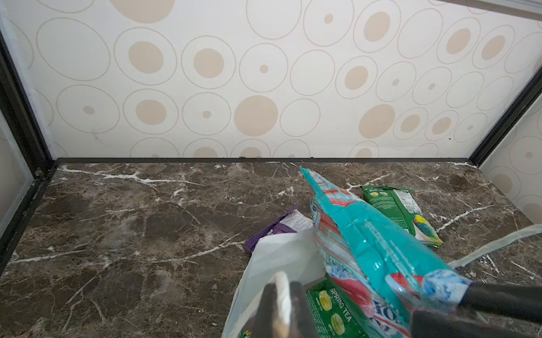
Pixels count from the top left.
Find the depth of pixel (143, 62). Roughly is fine. Write numbers in words. Answer: fifty centimetres
Find the depth of pixel (125, 277). Roughly is fine. Write numbers in words. Answer: forty-four centimetres
Find the depth of pixel (330, 109). Roughly is fine. Write numbers in words. Answer: sixty-six centimetres
Find the depth of pixel (338, 259). Roughly is fine. Write numbers in words. Answer: sixteen centimetres
Find the depth of pixel (78, 31). Roughly is fine. Write numbers in words. Answer: forty-four centimetres
